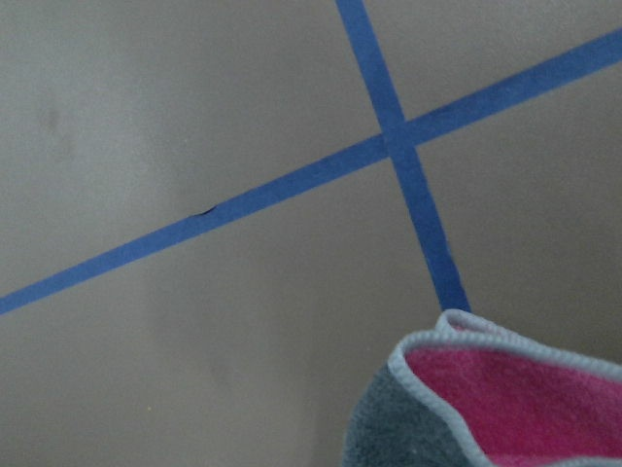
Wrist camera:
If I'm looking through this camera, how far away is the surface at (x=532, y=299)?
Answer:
15.5 centimeters.
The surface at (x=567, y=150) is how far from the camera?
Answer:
15.0 centimeters.
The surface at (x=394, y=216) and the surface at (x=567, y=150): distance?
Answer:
6.3 centimeters.
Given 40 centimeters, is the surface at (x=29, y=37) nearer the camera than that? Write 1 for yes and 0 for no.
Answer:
1
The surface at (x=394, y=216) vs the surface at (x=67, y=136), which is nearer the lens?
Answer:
The surface at (x=394, y=216).
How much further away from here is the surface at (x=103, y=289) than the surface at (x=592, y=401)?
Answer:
10.8 centimeters.
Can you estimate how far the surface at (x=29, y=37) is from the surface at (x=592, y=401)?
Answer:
32.4 centimeters.
